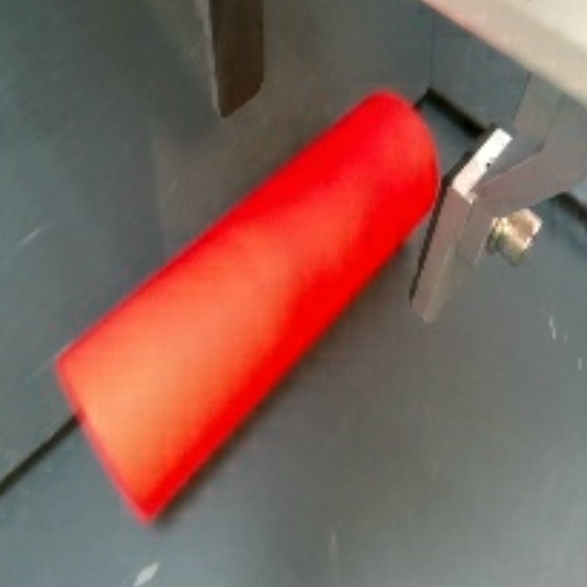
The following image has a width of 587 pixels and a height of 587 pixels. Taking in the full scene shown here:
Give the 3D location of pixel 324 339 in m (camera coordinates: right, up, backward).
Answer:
(0.013, -0.015, -0.194)

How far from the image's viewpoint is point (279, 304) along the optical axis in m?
0.153

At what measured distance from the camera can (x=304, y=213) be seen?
0.162 meters

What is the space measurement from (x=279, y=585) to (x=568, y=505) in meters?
0.108

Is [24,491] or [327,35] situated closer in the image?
[24,491]

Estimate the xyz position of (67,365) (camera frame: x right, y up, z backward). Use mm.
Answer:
(-67, -16, -133)

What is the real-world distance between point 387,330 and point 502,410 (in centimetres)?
5.1

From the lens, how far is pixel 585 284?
0.687 feet

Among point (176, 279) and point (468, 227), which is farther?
point (176, 279)

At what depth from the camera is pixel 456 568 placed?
157mm

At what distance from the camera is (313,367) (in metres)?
0.188

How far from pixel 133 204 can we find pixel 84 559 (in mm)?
96

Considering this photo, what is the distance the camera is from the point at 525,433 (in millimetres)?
177

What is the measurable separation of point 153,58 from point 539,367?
18.5cm

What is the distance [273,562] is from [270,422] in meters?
0.038

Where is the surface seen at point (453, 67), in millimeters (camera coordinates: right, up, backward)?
(91, 96, -248)

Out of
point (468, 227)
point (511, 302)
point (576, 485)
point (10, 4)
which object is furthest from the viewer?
point (511, 302)

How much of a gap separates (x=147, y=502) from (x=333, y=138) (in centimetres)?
12.0

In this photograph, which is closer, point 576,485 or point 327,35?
point 576,485

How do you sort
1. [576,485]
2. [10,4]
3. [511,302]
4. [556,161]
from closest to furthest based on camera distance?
[556,161], [10,4], [576,485], [511,302]

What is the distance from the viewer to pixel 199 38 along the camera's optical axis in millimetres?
180

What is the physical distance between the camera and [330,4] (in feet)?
0.697

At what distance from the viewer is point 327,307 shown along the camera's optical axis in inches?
6.58
